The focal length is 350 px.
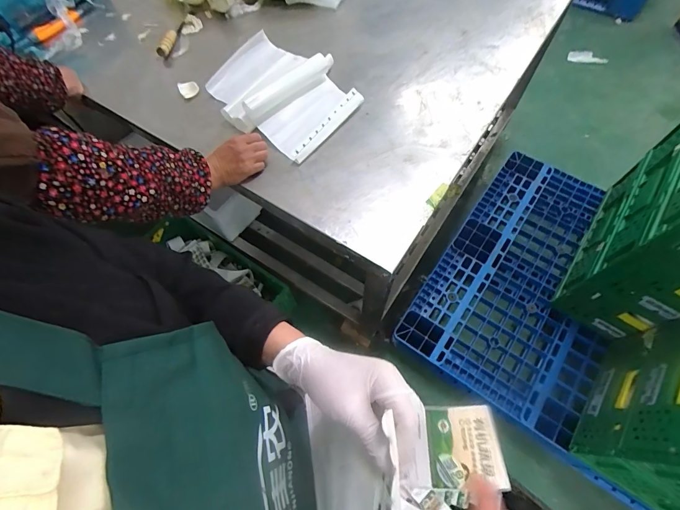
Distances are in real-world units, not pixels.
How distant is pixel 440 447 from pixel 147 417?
0.679 feet

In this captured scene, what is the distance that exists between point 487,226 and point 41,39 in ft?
5.180

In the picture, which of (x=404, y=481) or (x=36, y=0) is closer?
(x=404, y=481)

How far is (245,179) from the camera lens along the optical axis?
0.711 meters

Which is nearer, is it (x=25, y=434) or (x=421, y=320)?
(x=25, y=434)

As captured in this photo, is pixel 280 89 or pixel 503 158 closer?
pixel 280 89

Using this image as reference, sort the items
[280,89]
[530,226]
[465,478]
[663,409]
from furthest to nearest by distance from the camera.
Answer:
[530,226]
[663,409]
[280,89]
[465,478]

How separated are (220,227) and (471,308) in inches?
38.06

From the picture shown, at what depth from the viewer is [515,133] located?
5.729 feet

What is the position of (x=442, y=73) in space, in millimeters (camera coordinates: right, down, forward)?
(229, -405, 780)

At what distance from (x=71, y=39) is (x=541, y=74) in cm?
202.3

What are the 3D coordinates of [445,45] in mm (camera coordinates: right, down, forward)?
(247, -488, 814)

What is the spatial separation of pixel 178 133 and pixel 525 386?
4.133ft

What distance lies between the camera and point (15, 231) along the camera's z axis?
0.186 m

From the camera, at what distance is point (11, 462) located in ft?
0.444

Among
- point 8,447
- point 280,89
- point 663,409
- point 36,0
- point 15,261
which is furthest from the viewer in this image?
point 36,0

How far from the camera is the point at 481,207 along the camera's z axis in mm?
1411

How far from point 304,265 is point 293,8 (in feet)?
2.613

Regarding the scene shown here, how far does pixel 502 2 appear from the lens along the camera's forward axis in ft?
2.791

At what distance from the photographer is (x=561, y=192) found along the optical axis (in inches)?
56.25

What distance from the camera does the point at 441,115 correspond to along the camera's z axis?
73.0cm

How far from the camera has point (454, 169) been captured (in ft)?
2.230

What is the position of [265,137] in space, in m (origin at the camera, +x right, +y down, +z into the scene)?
(-0.155, -0.243, 0.723)
